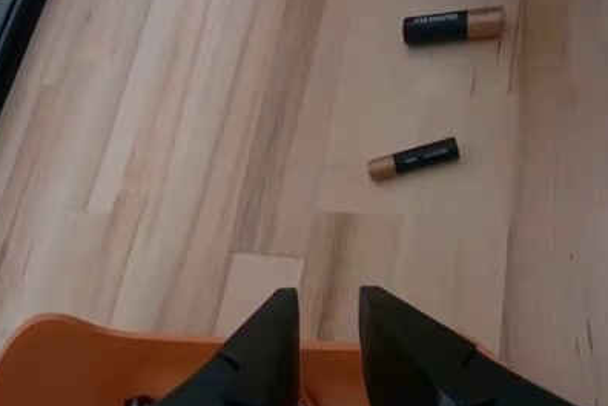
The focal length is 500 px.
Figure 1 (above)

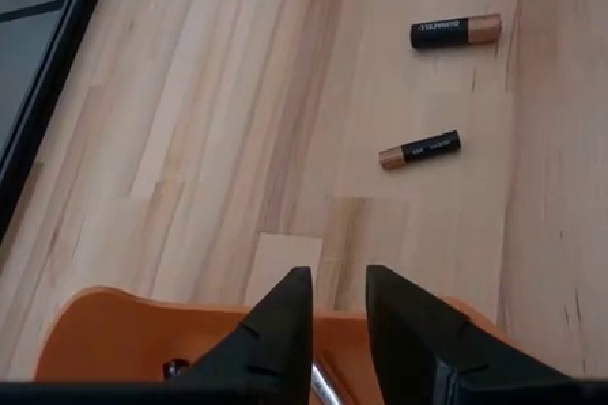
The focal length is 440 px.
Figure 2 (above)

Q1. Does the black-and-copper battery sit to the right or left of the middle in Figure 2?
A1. right

